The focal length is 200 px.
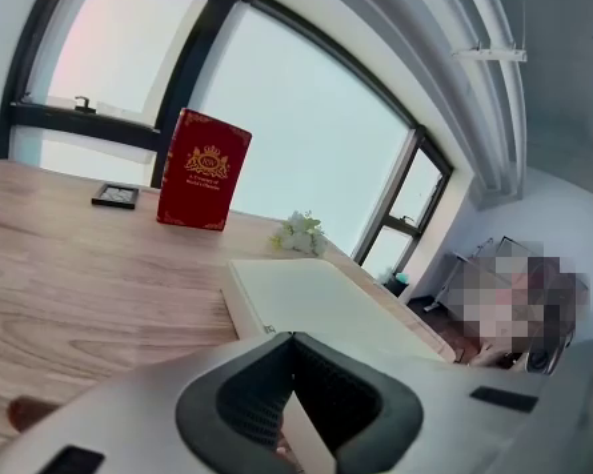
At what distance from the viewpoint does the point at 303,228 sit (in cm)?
60.9

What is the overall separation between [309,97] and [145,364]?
1.322 meters

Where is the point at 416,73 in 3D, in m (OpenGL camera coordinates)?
(0.722, 0.974, -0.901)

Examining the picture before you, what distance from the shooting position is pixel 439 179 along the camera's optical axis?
6.522ft

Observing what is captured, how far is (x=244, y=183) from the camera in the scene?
3.648 feet

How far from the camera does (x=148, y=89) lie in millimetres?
666

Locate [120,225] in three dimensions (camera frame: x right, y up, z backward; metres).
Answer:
(-0.374, 0.024, -0.345)

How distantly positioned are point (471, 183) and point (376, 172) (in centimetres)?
131.8

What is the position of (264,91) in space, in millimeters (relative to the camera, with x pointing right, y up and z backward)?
(-166, 776, -921)

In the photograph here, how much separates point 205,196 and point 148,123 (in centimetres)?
68.8

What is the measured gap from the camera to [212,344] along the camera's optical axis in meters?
0.218

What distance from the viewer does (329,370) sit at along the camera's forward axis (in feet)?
0.233

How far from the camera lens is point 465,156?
154.3 centimetres

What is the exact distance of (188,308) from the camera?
0.830 ft

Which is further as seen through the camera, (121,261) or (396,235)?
(396,235)

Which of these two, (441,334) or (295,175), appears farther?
(441,334)

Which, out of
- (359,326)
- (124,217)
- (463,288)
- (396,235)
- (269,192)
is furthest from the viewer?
(463,288)

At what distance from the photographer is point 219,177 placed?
459 mm

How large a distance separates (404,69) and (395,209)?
4.011ft

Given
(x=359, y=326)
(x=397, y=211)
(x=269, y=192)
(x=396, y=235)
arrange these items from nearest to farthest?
(x=359, y=326), (x=269, y=192), (x=397, y=211), (x=396, y=235)

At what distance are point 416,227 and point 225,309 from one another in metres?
2.404

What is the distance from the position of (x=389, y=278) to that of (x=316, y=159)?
1706 millimetres

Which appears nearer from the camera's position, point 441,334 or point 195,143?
point 195,143
